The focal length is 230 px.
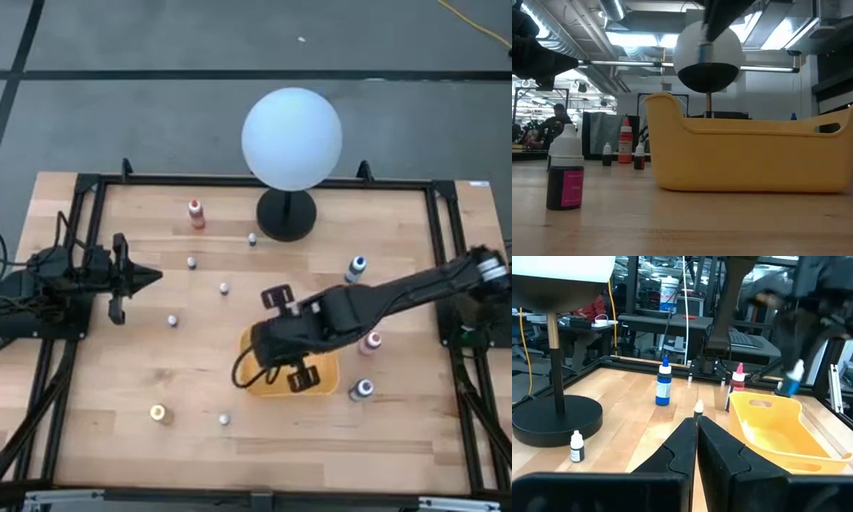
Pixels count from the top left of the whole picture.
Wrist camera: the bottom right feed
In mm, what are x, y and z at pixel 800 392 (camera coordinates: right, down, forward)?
(373, 26, 733)

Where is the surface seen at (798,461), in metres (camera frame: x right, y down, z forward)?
(0.147, 0.097, 0.292)

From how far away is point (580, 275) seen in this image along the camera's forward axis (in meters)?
0.283

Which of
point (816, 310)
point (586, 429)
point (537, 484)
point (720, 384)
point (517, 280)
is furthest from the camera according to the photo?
point (720, 384)

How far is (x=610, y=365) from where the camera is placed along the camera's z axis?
2.517 ft

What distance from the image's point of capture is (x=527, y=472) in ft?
1.002

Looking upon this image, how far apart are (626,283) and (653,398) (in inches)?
27.92

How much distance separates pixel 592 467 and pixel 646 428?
0.451 feet

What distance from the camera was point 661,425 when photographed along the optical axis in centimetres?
46.5

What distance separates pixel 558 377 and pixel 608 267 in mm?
202

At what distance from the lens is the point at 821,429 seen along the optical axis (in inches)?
20.89

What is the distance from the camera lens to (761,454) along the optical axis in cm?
29.6

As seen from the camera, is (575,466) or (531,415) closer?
(575,466)

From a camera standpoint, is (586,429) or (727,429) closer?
(586,429)

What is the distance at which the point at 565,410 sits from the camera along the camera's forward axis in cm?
42.2

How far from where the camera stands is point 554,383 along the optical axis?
0.392 m

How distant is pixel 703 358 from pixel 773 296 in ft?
1.537
